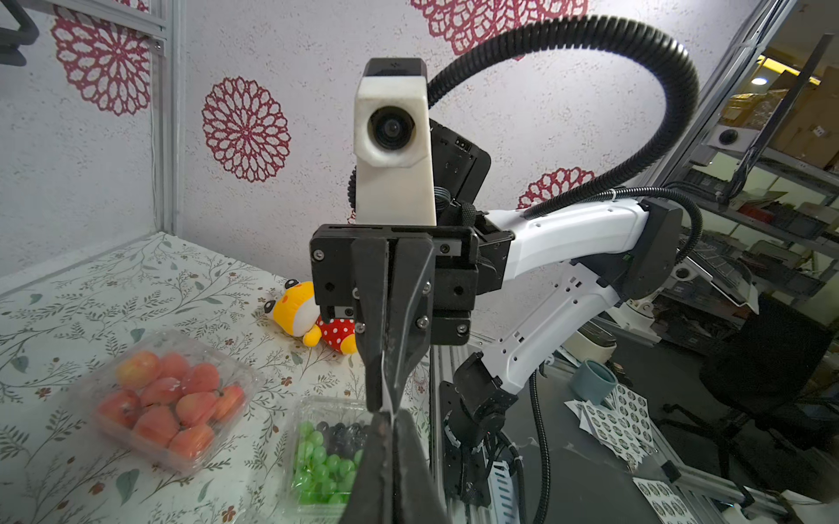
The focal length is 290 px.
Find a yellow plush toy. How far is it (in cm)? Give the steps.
Position in the image: (295, 311)
Edges: (284, 293), (348, 354)
Span in the image = √((348 − 284)² + (354 − 293)²) = 88 px
True span ≈ 16.1 cm
Depth = focal length × true span ÷ span in the image = 290 × 16.1 ÷ 88 = 53.1 cm
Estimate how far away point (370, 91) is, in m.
0.132
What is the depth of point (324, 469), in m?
0.353
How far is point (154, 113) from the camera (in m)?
0.629
